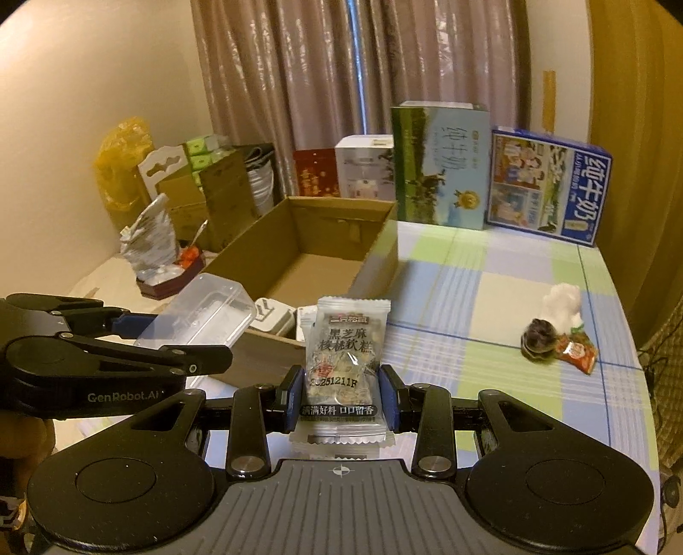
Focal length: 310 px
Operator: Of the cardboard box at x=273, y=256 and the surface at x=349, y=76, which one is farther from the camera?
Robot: The surface at x=349, y=76.
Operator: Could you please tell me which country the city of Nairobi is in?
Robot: Kenya
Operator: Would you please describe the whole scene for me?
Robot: A black gripper holds a clear wrapped snack packet in front of a table with a checked cloth, while part of another gripper holding a clear plastic container shows on the left. An open cardboard box sits on the table, with several printed cartons standing behind it and a few small items on the right. Curtains hang in the background.
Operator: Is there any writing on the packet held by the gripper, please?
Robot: Yes, there is.
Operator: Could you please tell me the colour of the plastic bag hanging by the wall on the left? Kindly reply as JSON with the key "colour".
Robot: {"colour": "yellow"}
